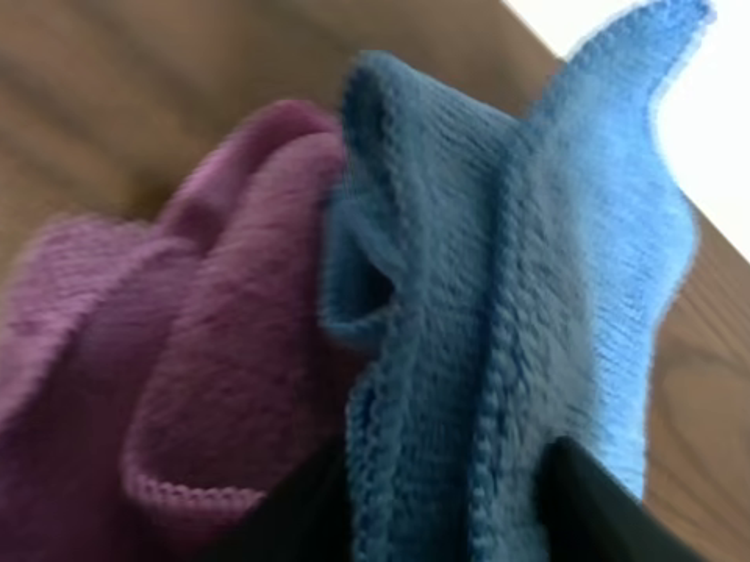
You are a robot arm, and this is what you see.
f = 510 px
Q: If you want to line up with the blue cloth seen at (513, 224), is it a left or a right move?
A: Right, I think.
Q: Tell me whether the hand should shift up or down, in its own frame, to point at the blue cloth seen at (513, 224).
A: In gripper coordinates, the vertical direction toward the blue cloth seen at (513, 224) is up.
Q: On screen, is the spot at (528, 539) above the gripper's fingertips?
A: No.
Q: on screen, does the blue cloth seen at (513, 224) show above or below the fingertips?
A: In the image, the blue cloth seen at (513, 224) is above the fingertips.
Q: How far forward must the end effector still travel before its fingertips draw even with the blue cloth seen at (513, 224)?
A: The blue cloth seen at (513, 224) is 0.9 centimeters ahead.
